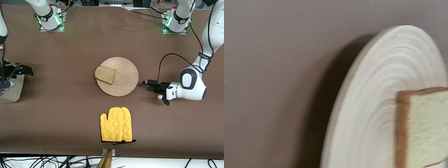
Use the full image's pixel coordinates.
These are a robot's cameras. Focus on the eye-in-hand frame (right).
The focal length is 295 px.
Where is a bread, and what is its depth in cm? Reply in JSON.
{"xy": [430, 131], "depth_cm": 39.1}
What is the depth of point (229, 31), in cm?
20.3
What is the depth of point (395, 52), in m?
0.316
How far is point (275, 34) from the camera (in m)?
0.234
